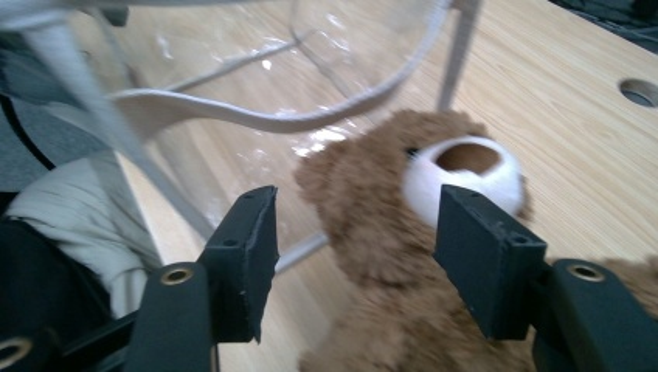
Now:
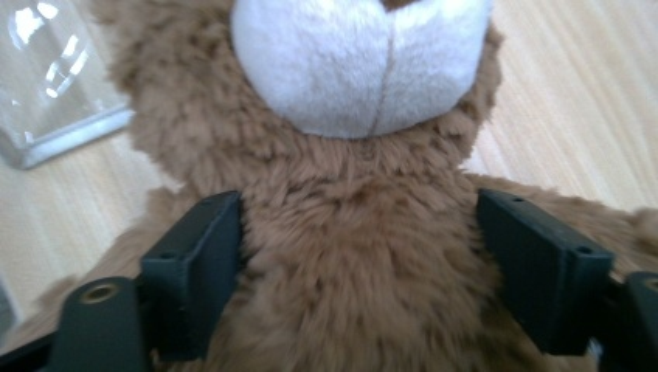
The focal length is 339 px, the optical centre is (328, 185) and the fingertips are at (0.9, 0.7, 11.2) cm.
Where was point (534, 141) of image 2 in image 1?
[567, 238]
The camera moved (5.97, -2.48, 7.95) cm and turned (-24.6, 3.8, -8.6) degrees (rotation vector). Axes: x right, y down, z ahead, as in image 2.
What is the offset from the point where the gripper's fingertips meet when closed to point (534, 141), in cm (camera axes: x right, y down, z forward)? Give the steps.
Same point in image 1: (567, 238)
Lens distortion: too large to triangulate
Depth by eye ≈ 21.1 cm
Right of the camera ≈ 13.0 cm
Down from the camera ≈ -2.8 cm
Offset = (right, down, depth) − fingertips = (13.0, -2.8, 21.1) − (0.9, 0.7, 11.2) = (12.1, -3.5, 9.9) cm
Would closing now pinch that exact spot? no
